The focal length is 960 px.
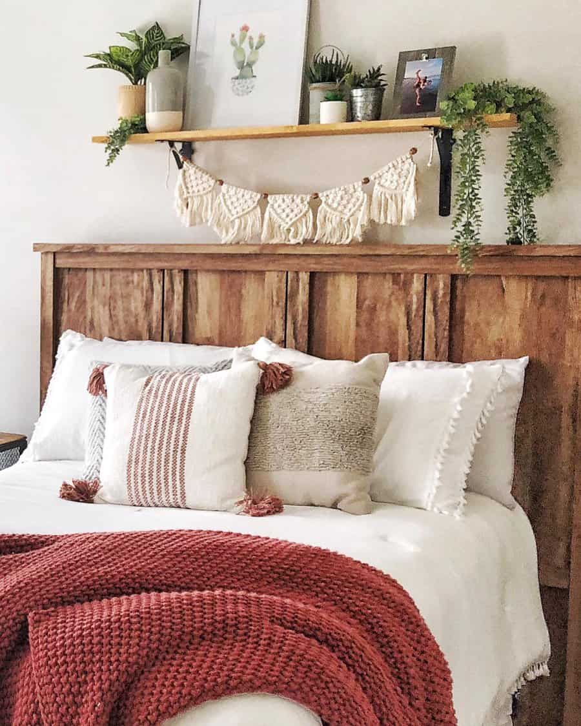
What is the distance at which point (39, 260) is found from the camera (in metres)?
3.40

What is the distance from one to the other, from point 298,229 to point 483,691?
4.71 ft

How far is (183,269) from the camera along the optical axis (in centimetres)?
305

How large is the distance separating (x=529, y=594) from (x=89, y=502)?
1.11 meters

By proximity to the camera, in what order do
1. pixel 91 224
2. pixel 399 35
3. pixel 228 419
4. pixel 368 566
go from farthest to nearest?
pixel 91 224 > pixel 399 35 > pixel 228 419 > pixel 368 566

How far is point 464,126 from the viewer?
2580 mm

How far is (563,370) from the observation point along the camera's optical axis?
254 cm

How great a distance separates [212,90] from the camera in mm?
3008

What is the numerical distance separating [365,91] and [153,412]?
1.10 m

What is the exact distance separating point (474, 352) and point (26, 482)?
1.26 metres

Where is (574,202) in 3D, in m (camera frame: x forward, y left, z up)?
(2.60, -0.77, 0.44)

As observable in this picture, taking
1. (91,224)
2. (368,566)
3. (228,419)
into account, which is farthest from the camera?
(91,224)

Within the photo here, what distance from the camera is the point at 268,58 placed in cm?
291

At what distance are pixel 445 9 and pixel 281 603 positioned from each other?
1914mm

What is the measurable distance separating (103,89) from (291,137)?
2.42 ft

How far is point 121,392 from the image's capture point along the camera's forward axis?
2451 mm

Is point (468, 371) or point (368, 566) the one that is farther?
point (468, 371)

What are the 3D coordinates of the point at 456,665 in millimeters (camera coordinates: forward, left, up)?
(1881, -325, -592)

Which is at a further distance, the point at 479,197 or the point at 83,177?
the point at 83,177

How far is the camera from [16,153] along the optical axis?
11.1ft

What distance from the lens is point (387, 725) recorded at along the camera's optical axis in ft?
4.67

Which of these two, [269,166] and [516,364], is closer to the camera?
[516,364]

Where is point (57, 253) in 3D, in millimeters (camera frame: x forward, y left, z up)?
(3242, 789, 369)
